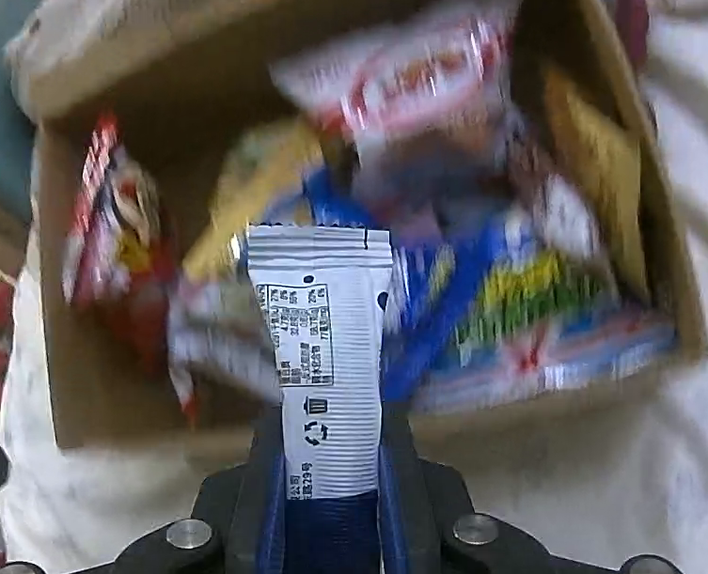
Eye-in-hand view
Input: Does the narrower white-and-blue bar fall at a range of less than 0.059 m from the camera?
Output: nope
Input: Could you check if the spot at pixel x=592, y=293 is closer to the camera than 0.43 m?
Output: yep
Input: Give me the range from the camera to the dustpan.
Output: can't see any dustpan
